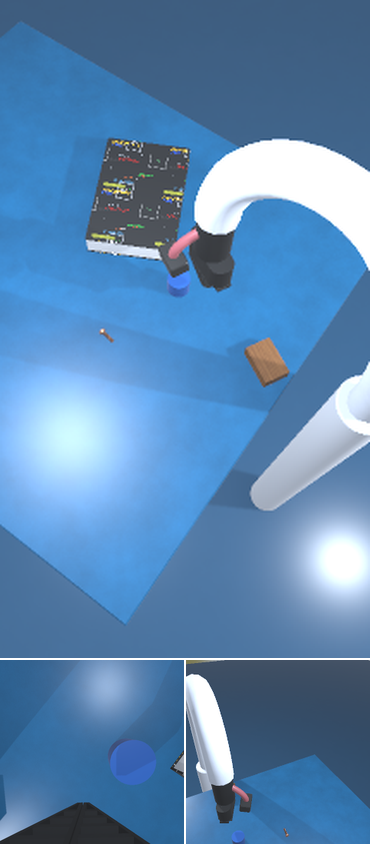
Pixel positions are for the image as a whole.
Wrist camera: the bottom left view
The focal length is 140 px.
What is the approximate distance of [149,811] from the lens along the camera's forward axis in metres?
0.143

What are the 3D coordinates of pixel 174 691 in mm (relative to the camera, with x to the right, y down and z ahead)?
(77, -56, 126)

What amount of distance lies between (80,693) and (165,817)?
0.503 feet

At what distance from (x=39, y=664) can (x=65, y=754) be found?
8.7 cm

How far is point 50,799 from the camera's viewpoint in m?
0.147

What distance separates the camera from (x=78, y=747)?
138mm

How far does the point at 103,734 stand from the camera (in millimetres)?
135

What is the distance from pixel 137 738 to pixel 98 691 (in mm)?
58

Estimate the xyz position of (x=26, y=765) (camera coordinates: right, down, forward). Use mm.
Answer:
(-66, 13, 143)

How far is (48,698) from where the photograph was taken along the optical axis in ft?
0.436

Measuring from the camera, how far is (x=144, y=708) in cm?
12.9

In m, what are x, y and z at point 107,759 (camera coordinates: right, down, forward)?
(0.016, 0.008, 0.138)

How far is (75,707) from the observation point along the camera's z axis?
133 millimetres

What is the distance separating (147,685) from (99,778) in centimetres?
10.0

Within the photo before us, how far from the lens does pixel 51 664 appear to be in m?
0.129

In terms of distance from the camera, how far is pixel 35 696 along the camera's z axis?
0.438 ft
